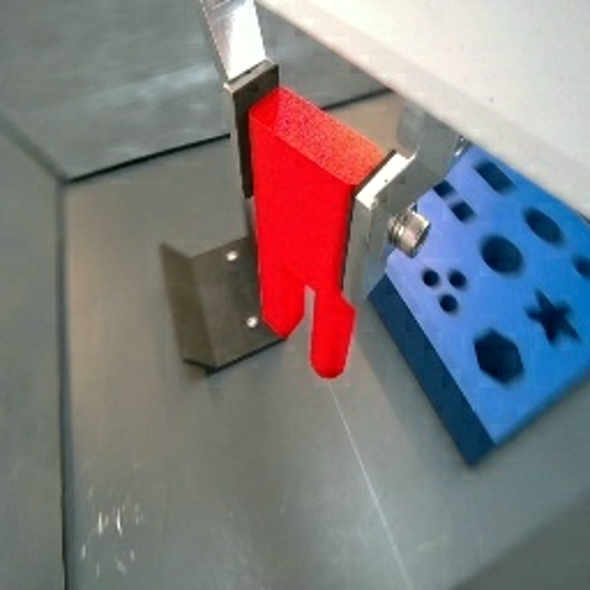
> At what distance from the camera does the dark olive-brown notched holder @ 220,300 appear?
40.0 cm
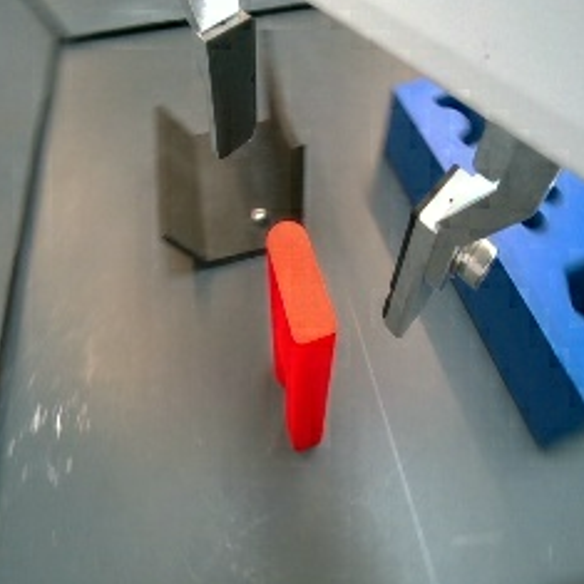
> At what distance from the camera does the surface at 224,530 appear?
22.3 cm
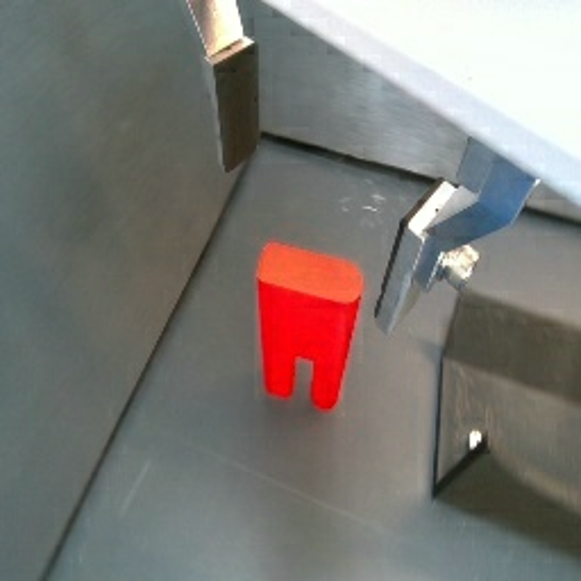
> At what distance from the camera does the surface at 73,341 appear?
22.6 cm
